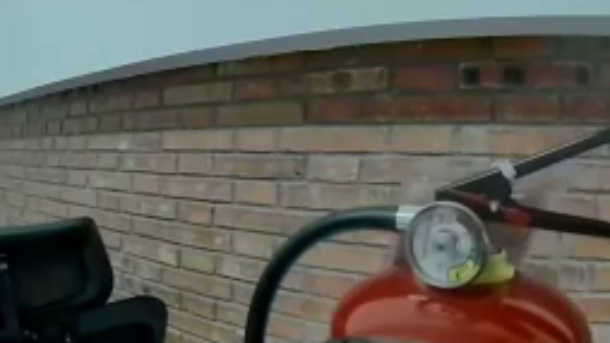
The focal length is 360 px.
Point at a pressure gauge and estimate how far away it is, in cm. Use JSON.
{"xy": [445, 236], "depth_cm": 14.7}
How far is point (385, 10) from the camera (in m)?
0.53
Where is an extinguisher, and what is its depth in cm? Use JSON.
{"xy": [455, 293], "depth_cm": 14.8}
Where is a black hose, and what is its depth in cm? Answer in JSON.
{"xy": [349, 219], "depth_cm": 19.9}
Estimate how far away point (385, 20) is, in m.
0.53
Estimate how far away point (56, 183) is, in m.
1.10
